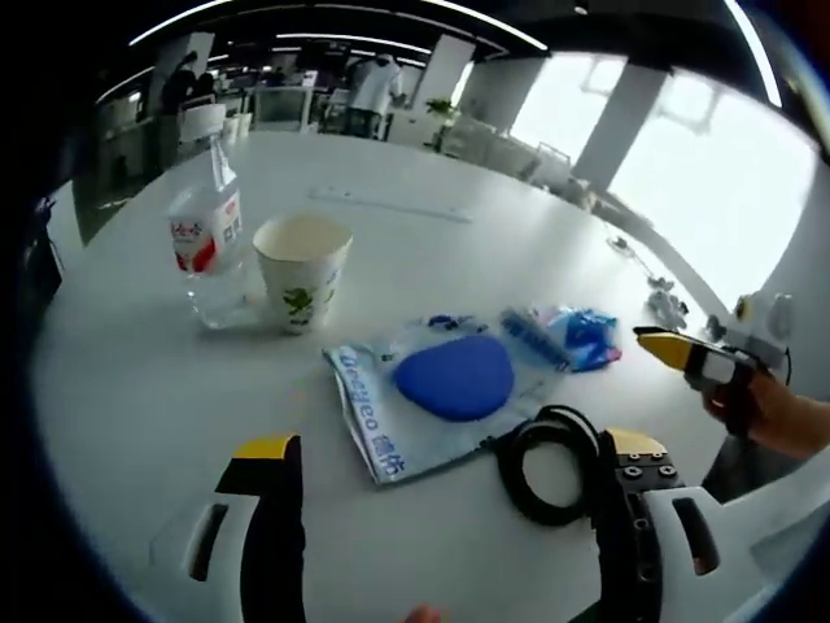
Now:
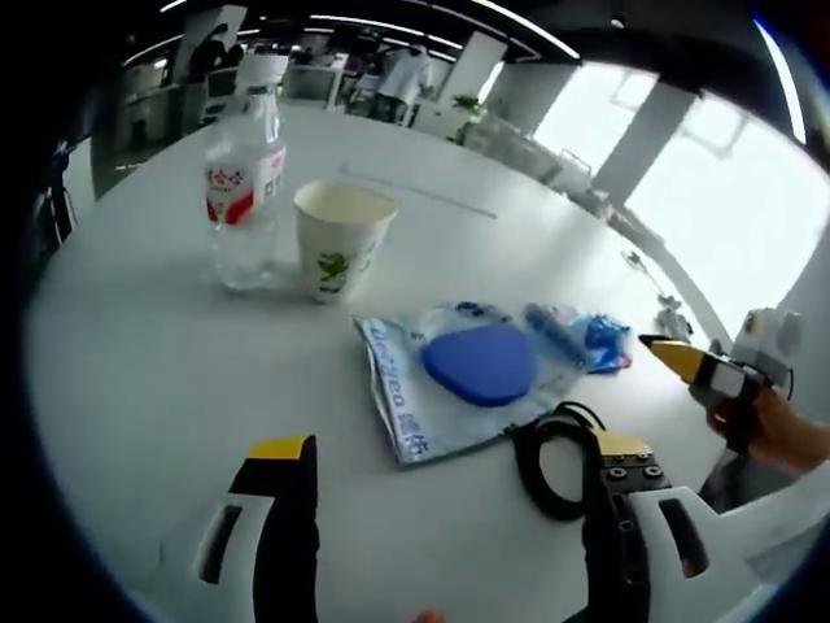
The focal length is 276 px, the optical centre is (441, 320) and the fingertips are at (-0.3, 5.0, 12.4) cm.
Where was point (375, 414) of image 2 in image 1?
[349, 439]
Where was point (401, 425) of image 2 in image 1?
[375, 447]
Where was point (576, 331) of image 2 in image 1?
[556, 331]
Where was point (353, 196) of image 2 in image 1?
[309, 230]
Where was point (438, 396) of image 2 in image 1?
[412, 416]
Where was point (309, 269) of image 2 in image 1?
[277, 304]
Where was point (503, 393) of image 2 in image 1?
[480, 406]
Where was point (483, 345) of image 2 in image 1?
[457, 359]
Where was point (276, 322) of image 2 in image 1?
[252, 358]
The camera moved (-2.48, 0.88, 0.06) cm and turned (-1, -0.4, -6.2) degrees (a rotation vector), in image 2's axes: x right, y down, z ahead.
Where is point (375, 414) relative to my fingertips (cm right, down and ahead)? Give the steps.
Match in image 1: (349, 439)
Lens distortion: too large to triangulate
Depth: about 17.1 cm
Right of the camera: about -4.4 cm
Down from the camera: about 6.2 cm
From the fingertips = (right, down, depth) - fingertips = (-4.4, 6.2, 17.1) - (-0.3, 5.0, 12.4) = (-4.1, 1.2, 4.7) cm
Would closing now pinch that exact spot? no
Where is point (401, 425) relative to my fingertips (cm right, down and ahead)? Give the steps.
Match in image 1: (375, 447)
Lens distortion: too large to triangulate
Depth: about 16.0 cm
Right of the camera: about -2.5 cm
Down from the camera: about 6.4 cm
From the fingertips = (right, down, depth) - fingertips = (-2.5, 6.4, 16.0) - (-0.3, 5.0, 12.4) = (-2.2, 1.4, 3.6) cm
Would closing now pinch that exact spot? no
